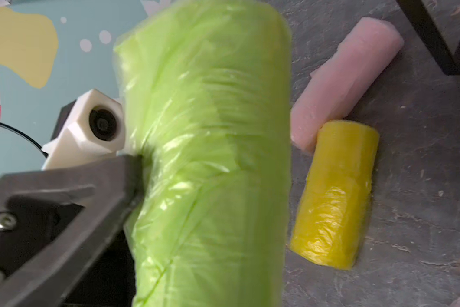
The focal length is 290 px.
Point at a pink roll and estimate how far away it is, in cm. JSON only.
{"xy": [346, 74], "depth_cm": 29.9}
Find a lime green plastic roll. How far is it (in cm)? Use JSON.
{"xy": [204, 60], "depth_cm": 7.6}
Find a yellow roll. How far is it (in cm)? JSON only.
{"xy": [337, 189], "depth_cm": 27.9}
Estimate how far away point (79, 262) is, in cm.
9.6
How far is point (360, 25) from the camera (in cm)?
29.9
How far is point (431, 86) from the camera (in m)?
0.275
